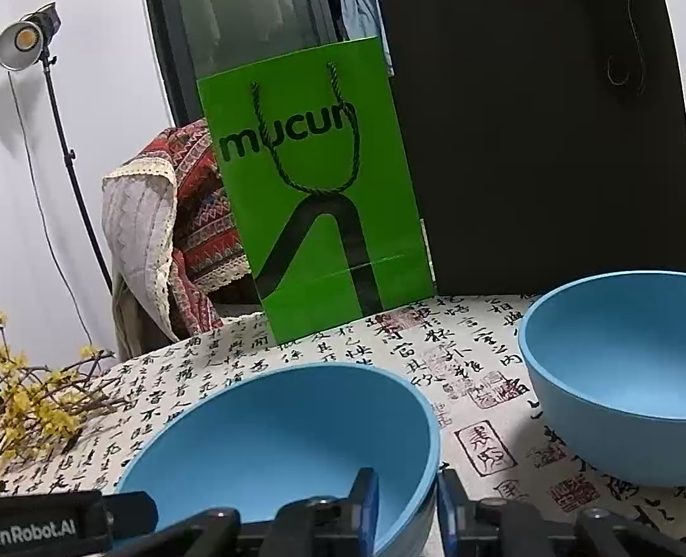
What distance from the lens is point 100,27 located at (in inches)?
58.68

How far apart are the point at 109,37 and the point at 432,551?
199.0 centimetres

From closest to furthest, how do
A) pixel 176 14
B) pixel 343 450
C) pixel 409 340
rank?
pixel 343 450 < pixel 409 340 < pixel 176 14

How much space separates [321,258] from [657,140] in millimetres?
329

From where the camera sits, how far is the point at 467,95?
15.58 inches

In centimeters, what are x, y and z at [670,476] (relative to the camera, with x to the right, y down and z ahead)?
(13.9, 8.0, 15.2)

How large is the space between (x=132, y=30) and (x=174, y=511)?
1946mm

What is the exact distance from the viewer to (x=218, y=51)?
1.782 meters

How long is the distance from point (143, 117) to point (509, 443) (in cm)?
182.5

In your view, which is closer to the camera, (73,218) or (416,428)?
(416,428)

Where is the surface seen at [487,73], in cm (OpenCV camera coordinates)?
(12.0, -18.8, 37.9)

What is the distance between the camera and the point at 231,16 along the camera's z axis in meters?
1.746

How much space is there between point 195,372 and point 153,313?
47.6 centimetres

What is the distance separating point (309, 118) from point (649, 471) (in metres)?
0.388

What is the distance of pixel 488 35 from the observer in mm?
365

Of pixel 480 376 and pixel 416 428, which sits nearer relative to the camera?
pixel 416 428

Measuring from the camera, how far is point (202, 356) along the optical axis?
1.681ft

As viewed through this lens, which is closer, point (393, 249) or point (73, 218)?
point (393, 249)

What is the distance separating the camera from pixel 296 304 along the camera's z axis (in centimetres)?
47.2

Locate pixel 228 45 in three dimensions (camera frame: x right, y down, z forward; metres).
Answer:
(-0.503, -0.996, 1.783)

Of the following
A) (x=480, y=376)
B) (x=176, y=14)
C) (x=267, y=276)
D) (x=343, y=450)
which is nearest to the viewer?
(x=343, y=450)

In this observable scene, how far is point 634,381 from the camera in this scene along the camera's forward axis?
24.7 cm

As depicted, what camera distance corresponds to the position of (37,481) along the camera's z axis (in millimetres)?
352
